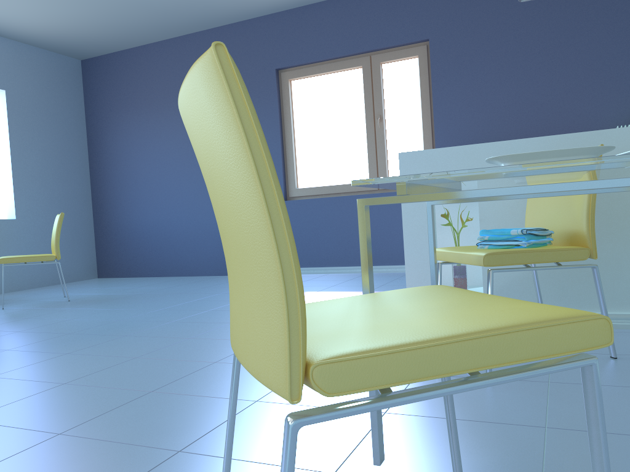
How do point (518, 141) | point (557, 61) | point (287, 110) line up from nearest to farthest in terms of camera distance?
1. point (518, 141)
2. point (557, 61)
3. point (287, 110)

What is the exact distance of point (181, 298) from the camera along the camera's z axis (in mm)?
4017

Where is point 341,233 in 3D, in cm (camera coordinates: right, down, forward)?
(24, -2, 503)

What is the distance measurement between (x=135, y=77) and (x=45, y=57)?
94 cm

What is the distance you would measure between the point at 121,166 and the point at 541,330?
600cm

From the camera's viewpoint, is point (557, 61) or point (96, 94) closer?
point (557, 61)

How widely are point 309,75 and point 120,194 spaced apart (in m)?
2.55

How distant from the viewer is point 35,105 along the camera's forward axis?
5.66 m

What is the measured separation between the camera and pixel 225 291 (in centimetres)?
429

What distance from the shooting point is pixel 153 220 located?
19.4 ft

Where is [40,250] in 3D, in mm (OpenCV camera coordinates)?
(-2828, 149, 5629)

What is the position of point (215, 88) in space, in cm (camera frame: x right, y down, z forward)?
(-10, -15, 56)

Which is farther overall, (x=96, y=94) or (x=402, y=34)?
(x=96, y=94)

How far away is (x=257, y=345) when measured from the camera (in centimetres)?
63

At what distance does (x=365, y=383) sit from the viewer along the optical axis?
580mm

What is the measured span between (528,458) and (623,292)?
135 centimetres

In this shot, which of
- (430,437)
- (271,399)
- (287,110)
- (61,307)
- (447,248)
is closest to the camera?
(430,437)

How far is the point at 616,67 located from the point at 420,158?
2525 millimetres

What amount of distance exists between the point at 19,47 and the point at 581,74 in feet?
17.2

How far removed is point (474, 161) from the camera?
2.39 m

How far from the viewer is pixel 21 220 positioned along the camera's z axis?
5.44m

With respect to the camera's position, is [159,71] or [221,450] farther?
[159,71]

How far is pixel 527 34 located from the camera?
4288 mm
